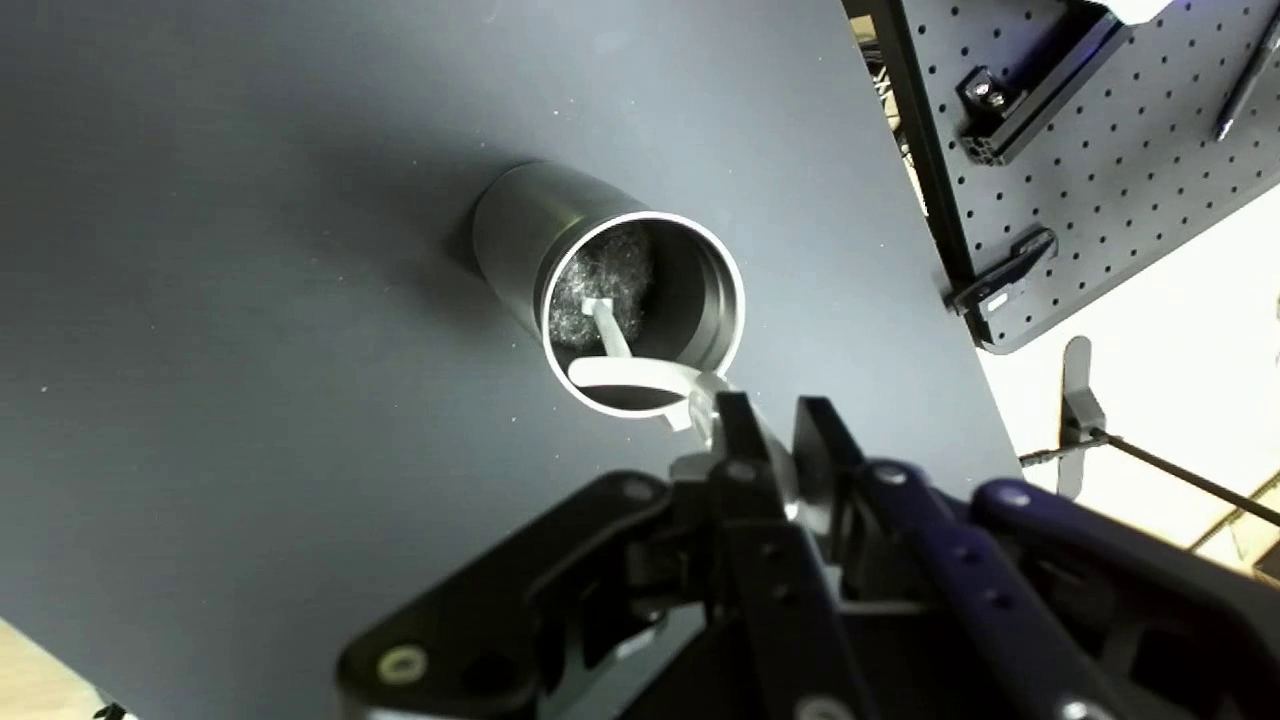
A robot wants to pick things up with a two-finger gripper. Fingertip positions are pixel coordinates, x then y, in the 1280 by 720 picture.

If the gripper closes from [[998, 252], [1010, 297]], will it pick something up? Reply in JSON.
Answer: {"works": true}

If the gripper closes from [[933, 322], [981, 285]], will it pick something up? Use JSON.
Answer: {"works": false, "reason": "finger_hits_object"}

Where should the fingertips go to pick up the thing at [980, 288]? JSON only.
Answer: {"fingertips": [[986, 247], [1010, 308]]}

